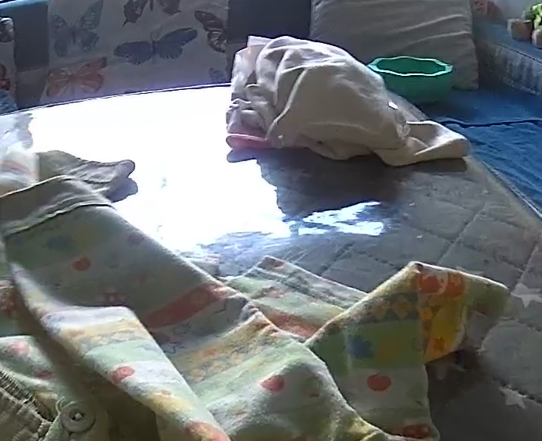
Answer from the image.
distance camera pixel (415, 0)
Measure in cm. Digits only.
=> 191.6
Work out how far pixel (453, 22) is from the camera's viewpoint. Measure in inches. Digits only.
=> 75.5
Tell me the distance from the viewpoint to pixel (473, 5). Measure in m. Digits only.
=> 2.056
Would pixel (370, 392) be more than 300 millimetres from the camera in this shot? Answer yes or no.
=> No
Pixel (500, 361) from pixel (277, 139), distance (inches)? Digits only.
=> 11.1
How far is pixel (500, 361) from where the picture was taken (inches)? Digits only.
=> 10.7
